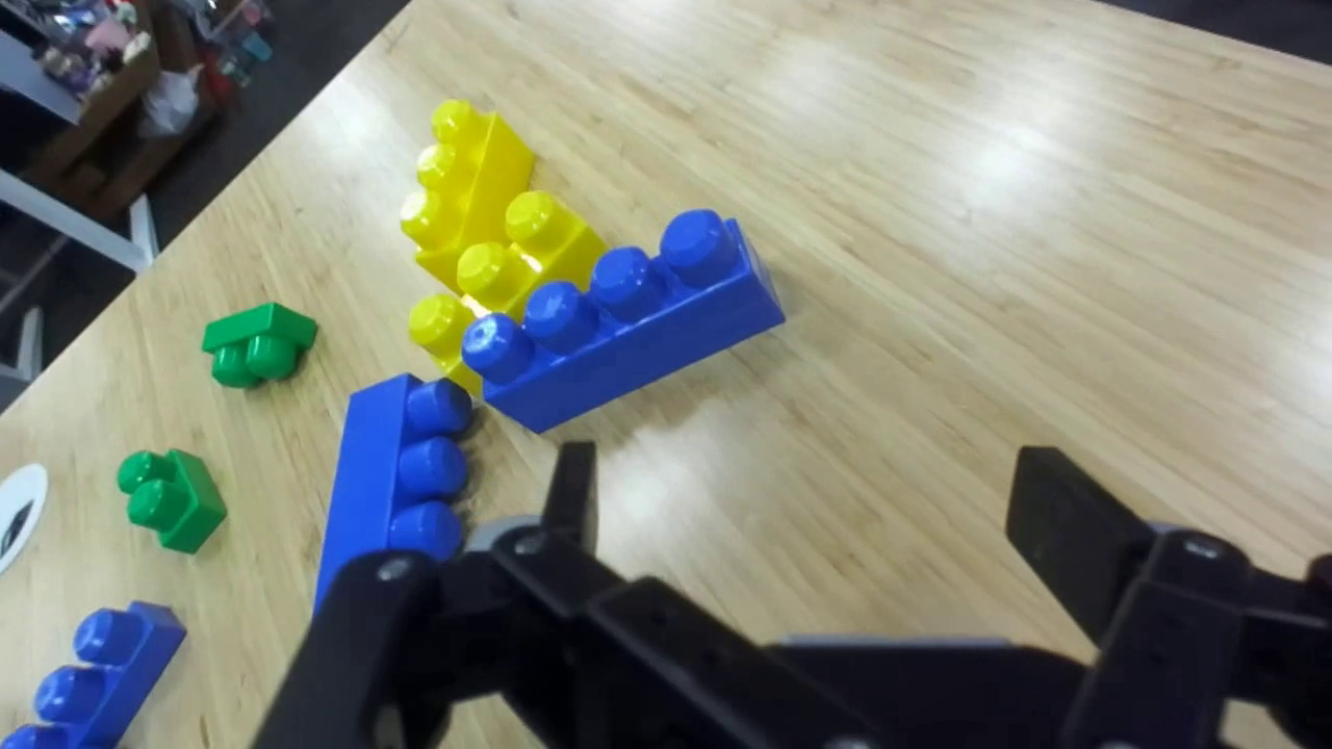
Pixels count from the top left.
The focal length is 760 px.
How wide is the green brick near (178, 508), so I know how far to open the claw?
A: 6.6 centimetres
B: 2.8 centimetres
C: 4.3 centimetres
A
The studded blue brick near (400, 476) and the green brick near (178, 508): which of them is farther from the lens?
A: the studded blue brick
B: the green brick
B
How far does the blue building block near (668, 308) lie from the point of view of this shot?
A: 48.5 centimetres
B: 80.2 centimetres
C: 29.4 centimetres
C
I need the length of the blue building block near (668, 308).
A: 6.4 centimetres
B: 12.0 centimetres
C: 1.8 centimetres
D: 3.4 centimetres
B
